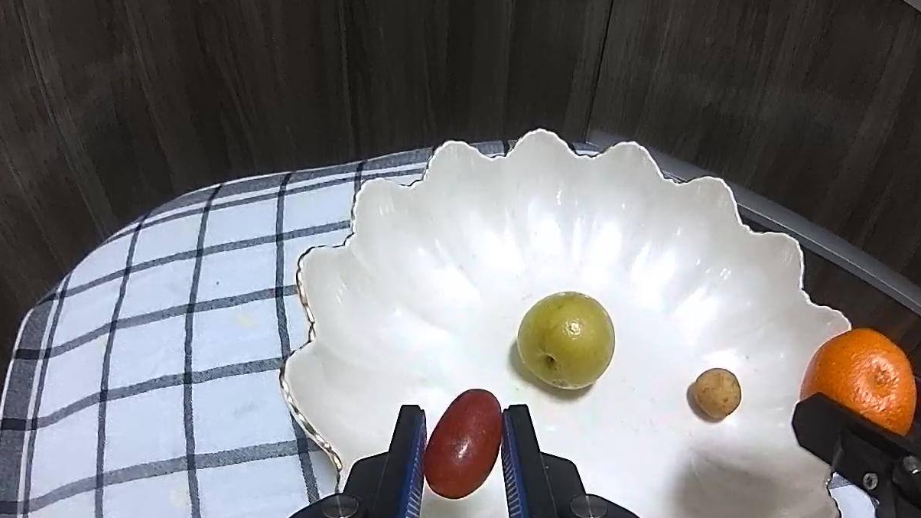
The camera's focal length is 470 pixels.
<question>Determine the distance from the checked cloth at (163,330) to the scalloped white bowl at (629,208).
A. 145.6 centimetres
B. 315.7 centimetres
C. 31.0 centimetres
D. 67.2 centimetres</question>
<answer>C.</answer>
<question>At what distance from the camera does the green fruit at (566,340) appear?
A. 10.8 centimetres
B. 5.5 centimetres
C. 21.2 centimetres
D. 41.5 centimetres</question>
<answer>C.</answer>
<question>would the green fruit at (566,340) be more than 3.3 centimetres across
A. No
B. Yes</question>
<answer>B.</answer>
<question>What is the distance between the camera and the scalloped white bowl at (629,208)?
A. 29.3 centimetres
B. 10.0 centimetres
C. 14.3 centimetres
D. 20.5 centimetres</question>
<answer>A.</answer>
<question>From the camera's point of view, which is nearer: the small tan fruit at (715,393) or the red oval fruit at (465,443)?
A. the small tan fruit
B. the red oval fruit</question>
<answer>B.</answer>
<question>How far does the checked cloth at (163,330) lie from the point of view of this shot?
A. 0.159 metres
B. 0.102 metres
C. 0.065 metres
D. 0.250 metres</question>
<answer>D.</answer>
